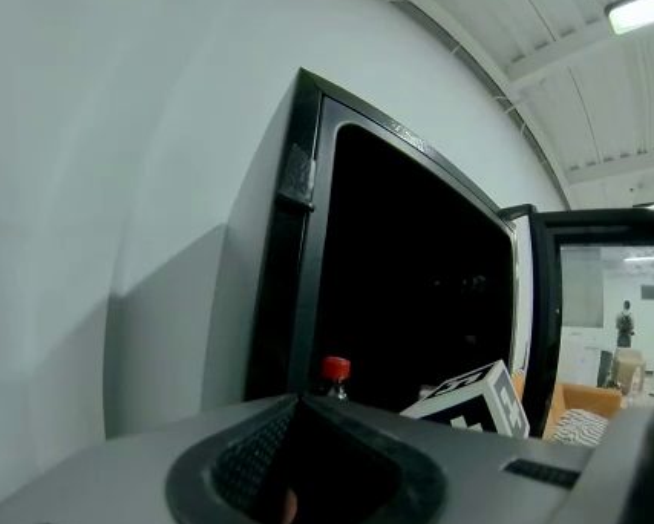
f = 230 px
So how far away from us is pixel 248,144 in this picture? 48.1cm
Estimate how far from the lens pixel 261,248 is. 11.9cm
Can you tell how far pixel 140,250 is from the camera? 34.5cm
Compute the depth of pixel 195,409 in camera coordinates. 36.0cm
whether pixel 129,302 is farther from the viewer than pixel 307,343 yep
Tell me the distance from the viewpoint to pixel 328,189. 14.0cm
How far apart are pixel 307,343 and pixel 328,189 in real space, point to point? 9.3cm
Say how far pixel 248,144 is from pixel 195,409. 58.6cm
